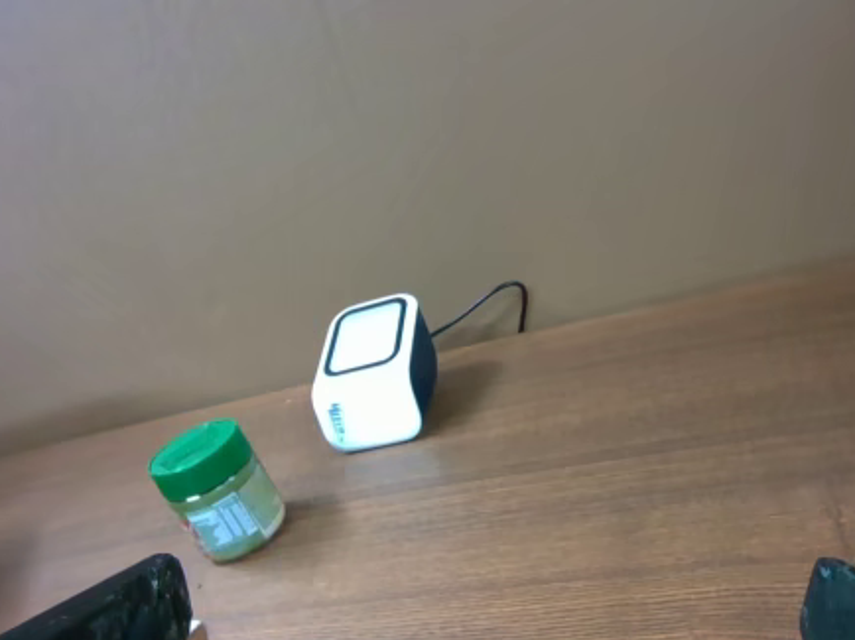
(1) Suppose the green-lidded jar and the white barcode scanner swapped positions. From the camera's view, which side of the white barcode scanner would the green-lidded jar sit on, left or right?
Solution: right
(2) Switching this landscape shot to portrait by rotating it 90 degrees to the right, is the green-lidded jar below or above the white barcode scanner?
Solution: above
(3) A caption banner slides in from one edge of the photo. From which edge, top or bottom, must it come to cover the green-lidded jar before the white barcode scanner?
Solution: bottom
